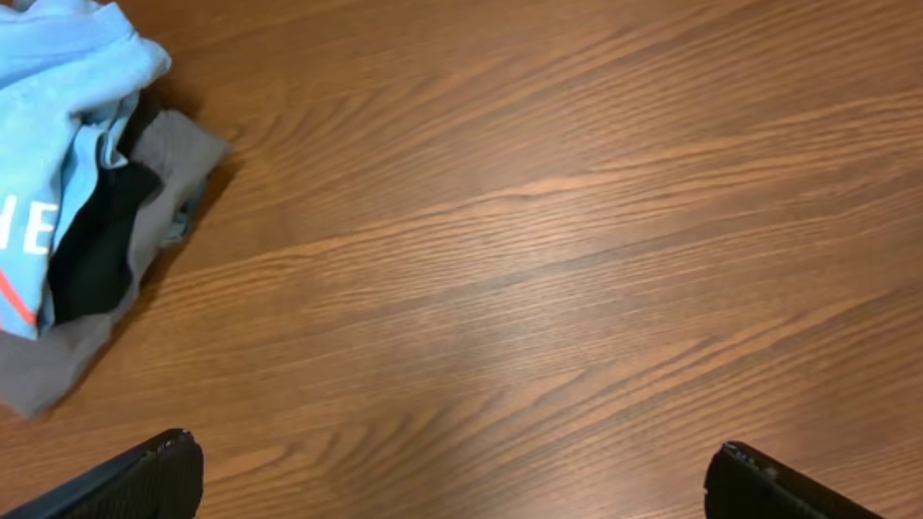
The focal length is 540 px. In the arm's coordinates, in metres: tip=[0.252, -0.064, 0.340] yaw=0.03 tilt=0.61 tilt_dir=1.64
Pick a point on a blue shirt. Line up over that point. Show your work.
Blue shirt: pixel (5, 140)
Spot straight below the gripper: (466, 379)
Offset right in the image: about -0.290 m
Offset up in the image: about 0.149 m
Image right, in the arm's axes = (cos(yaw), sin(yaw)) = (cos(0.03), sin(0.03)) = (1.000, 0.030)
Image up, in the arm's axes = (-sin(yaw), cos(yaw)) = (-0.030, 1.000)
Move = offset right * image right + offset up * image up = -0.290 * (1.000, 0.030) + 0.149 * (-0.030, 1.000) = (-0.294, 0.140) m
New position = tip + move = (0.252, -0.064) + (-0.294, 0.140) = (-0.042, 0.076) m
Length of the move = sqrt((-0.294)^2 + 0.140^2) = 0.326 m
Lined up before the move (within 0.02 m)? 0.326 >= 0.02, so no
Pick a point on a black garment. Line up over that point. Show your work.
Black garment: pixel (96, 258)
Spot straight below the gripper: (466, 379)
Offset right in the image: about -0.268 m
Offset up in the image: about 0.085 m
Image right, in the arm's axes = (cos(yaw), sin(yaw)) = (cos(0.03), sin(0.03)) = (1.000, 0.030)
Image up, in the arm's axes = (-sin(yaw), cos(yaw)) = (-0.030, 1.000)
Move = offset right * image right + offset up * image up = -0.268 * (1.000, 0.030) + 0.085 * (-0.030, 1.000) = (-0.271, 0.077) m
New position = tip + move = (0.252, -0.064) + (-0.271, 0.077) = (-0.019, 0.013) m
Length of the move = sqrt((-0.271)^2 + 0.077^2) = 0.282 m
Lined up before the move (within 0.02 m)? 0.282 >= 0.02, so no
